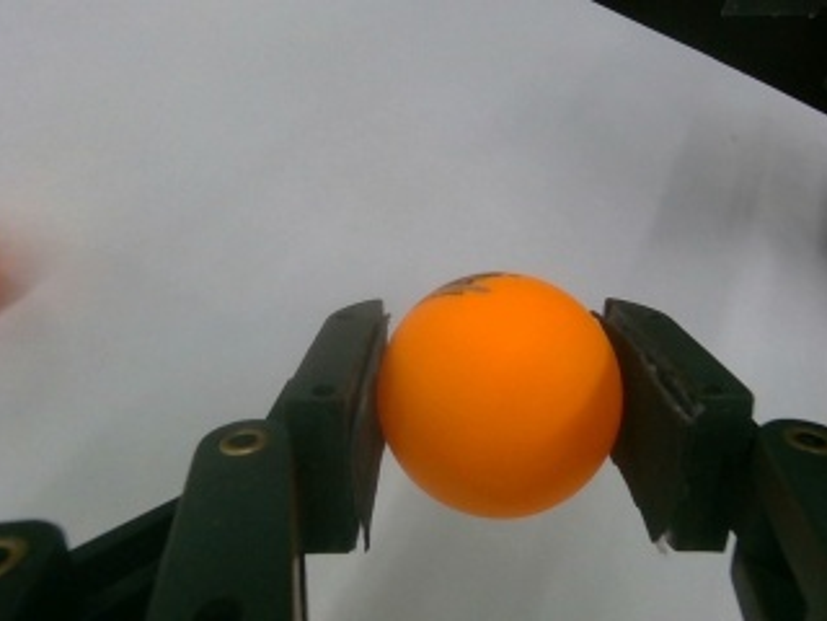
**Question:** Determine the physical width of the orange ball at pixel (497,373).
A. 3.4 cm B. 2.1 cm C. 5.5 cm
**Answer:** A. 3.4 cm

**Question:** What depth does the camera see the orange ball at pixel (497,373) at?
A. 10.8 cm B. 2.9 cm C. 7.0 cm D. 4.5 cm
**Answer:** C. 7.0 cm

